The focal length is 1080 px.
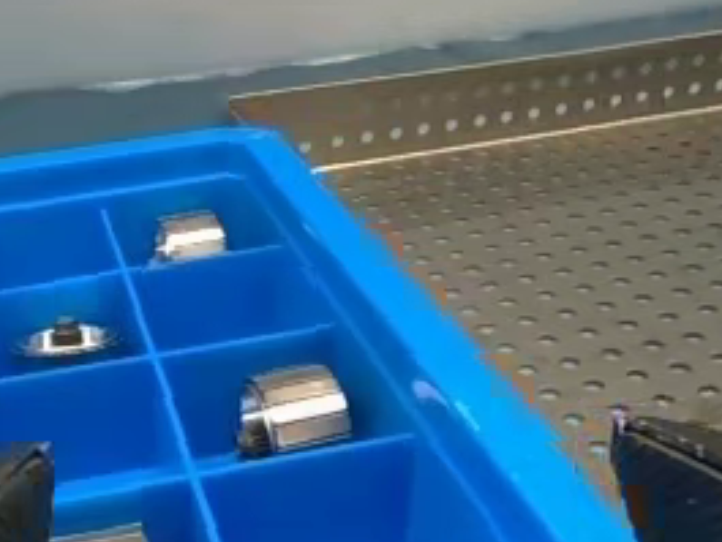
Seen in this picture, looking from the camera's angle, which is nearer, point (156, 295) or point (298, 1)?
point (156, 295)

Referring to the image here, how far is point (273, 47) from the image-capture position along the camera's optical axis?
639mm

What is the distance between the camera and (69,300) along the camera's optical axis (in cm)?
30.9

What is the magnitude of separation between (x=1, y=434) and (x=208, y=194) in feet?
0.431

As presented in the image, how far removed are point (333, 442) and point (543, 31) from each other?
1.594ft

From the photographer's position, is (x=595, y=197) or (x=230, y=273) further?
(x=595, y=197)

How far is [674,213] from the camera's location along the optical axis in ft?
1.440

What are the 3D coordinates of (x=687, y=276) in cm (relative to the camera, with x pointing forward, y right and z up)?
(39.0, 11.2, -0.2)

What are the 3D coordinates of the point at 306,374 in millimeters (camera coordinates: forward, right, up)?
(263, -14, -25)

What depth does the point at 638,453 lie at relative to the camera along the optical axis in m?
0.104

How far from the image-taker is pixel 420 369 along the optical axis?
0.231 meters

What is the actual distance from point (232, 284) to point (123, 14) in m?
0.333

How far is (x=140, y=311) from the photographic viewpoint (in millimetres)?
292

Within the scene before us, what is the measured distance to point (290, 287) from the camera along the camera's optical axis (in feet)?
1.034

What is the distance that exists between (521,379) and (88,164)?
158mm

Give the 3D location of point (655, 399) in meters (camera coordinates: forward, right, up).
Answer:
(0.321, 0.084, -0.037)

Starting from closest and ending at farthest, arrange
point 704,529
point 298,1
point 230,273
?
point 704,529 < point 230,273 < point 298,1

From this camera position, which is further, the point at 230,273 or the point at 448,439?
the point at 230,273

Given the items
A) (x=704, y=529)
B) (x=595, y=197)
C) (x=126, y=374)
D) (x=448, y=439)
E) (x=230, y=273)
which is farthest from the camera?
(x=595, y=197)

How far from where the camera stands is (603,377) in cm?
33.1

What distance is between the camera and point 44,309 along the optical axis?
1.006 feet

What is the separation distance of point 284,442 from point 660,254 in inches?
8.08

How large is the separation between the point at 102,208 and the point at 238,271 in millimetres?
64
